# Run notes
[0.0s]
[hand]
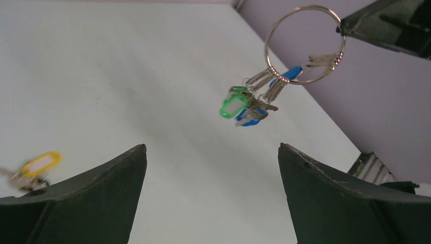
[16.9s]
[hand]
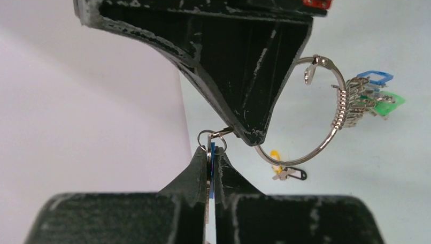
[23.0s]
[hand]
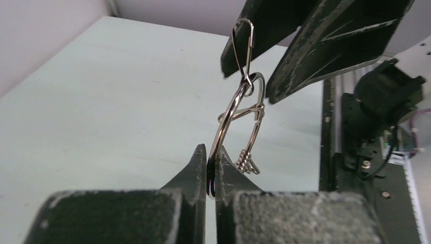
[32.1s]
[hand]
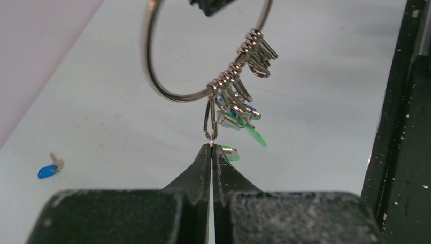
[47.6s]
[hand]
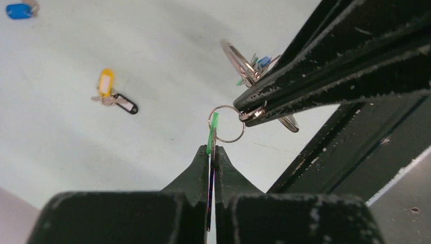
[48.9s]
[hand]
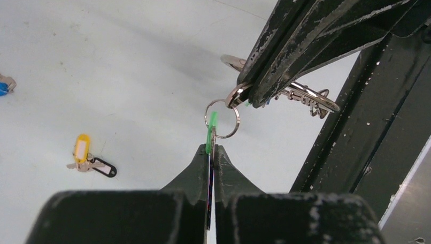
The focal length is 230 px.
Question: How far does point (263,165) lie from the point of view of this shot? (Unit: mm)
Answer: 371 mm

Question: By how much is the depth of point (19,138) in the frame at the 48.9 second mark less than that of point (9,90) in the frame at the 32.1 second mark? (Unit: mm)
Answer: 122 mm

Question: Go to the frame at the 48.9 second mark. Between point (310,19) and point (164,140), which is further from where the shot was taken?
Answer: Point (164,140)

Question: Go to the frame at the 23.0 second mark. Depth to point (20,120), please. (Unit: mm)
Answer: 479 mm

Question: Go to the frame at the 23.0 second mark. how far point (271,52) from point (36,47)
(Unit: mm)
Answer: 610 mm

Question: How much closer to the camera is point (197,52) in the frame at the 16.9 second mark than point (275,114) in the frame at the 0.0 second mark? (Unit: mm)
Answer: 537 mm

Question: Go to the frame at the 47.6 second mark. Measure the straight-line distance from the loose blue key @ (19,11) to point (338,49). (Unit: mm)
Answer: 491 mm

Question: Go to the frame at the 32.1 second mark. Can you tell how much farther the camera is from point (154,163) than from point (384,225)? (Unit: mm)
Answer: 126 mm

